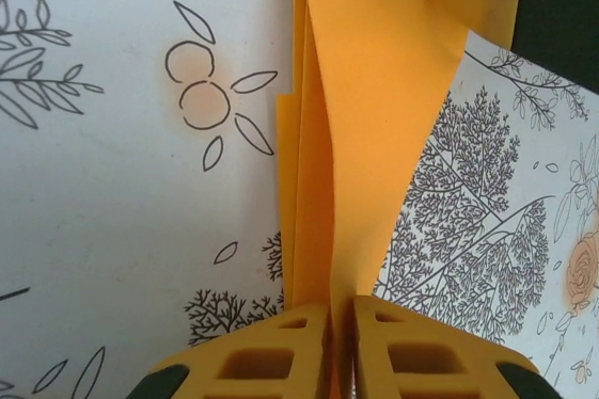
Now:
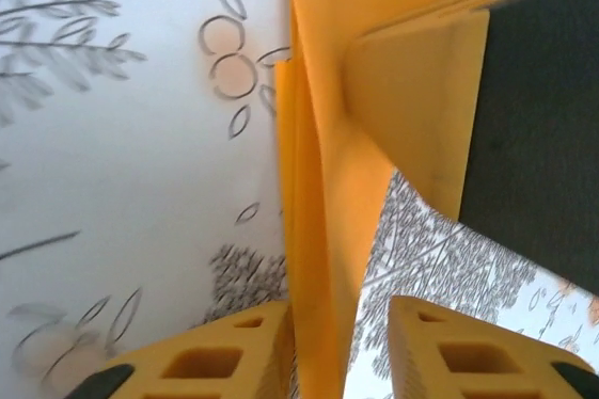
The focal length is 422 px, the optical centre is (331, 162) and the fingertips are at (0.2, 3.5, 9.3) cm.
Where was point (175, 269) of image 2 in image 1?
[144, 321]
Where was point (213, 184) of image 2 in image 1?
[184, 223]
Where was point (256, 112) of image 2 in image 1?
[231, 143]
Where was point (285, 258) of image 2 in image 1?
[270, 299]
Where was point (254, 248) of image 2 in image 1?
[234, 291]
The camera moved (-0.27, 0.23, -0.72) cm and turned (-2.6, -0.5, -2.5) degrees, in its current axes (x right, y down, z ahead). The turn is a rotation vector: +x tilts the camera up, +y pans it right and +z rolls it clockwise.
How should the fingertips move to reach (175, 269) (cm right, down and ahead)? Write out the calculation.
In image 1: (144, 321)
Lens distortion: small
With the camera's turn undone = (144, 321) rotated by (2.6, 0.5, 2.5) degrees = (145, 291)
Shift in x = 145 - 175 = -30 px
Pixels from centre = 145 - 331 = -186 px
Depth = (focal length * move right - pixels from centre * move ahead) / shift = (422 * (-0.27) - (-186) * (-0.72)) / (-30) = (-113.94 - 133.92) / (-30) = -247.86 / (-30) = 8.3 cm
Right of the camera = (x - centre x) * depth / focal length = (175 - 331) * 8.3 / 422 = -3.1 cm
Down from the camera = (y - centre y) * depth / focal length = (269 - 162) * 8.3 / 422 = 2.1 cm
Offset = (right, down, depth) - fingertips = (-3.1, 2.1, 8.3) - (0.2, 3.5, 9.3) = (-3.3, -1.4, -1.0) cm
Is that point where the fingertips would close? maybe
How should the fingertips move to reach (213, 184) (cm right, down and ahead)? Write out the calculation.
In image 1: (184, 223)
Lens distortion: small
With the camera's turn undone = (184, 223) rotated by (2.6, 0.5, 2.5) degrees = (187, 197)
Shift in x = 187 - 213 = -26 px
Pixels from centre = 187 - 331 = -144 px
Depth = (focal length * move right - pixels from centre * move ahead) / shift = (422 * (-0.27) - (-144) * (-0.72)) / (-26) = (-113.94 - 103.68) / (-26) = -217.62 / (-26) = 8.4 cm
Right of the camera = (x - centre x) * depth / focal length = (213 - 331) * 8.4 / 422 = -2.3 cm
Down from the camera = (y - centre y) * depth / focal length = (184 - 162) * 8.4 / 422 = 0.4 cm
Offset = (right, down, depth) - fingertips = (-2.3, 0.4, 8.4) - (0.2, 3.5, 9.3) = (-2.5, -3.1, -0.9) cm
Is that point where the fingertips would close? no
